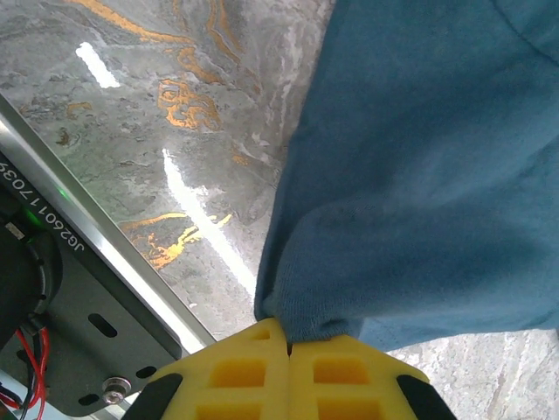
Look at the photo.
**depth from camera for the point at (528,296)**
Approximately 6.5 inches

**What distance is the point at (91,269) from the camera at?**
Approximately 5.8 inches

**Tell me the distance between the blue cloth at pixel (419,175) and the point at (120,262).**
Approximately 5.2 inches

